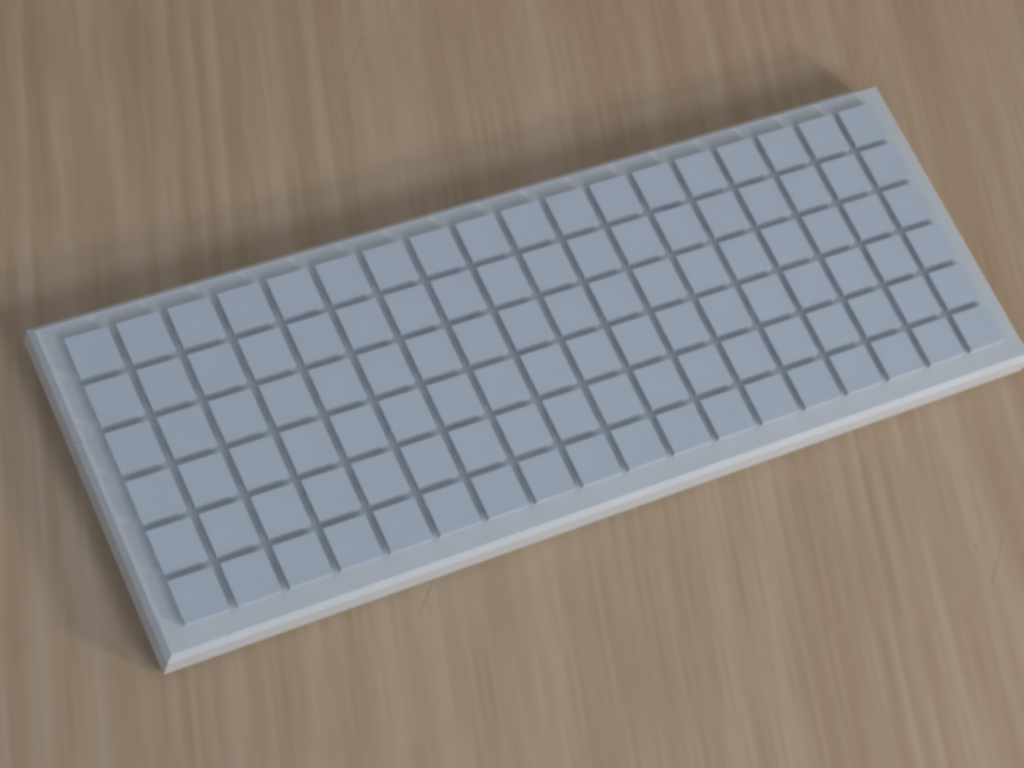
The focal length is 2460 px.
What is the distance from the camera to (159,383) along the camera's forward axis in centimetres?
84.7

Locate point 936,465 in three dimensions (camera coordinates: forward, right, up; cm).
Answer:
(93.0, 16.1, -3.1)

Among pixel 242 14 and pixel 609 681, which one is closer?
pixel 609 681

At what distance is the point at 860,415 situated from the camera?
916 mm

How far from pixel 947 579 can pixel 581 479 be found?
0.482 ft

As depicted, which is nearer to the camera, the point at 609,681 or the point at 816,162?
the point at 609,681

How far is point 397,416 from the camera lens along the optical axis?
0.864 meters

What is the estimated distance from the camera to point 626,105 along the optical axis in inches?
38.15

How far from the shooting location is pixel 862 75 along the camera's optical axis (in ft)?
3.297

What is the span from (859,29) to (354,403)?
11.52 inches

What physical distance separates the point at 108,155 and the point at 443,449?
168mm

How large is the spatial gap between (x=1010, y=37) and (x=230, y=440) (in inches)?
15.59

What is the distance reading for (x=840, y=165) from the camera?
96.0cm

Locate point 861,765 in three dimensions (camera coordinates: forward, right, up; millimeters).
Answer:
(867, 123, -134)

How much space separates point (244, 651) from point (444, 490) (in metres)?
0.089

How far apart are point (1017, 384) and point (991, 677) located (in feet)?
0.409

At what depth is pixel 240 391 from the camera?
0.856 meters

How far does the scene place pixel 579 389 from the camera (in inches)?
34.91

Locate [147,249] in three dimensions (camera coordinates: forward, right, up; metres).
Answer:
(0.888, -0.132, 0.049)

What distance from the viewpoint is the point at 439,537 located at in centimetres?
84.9
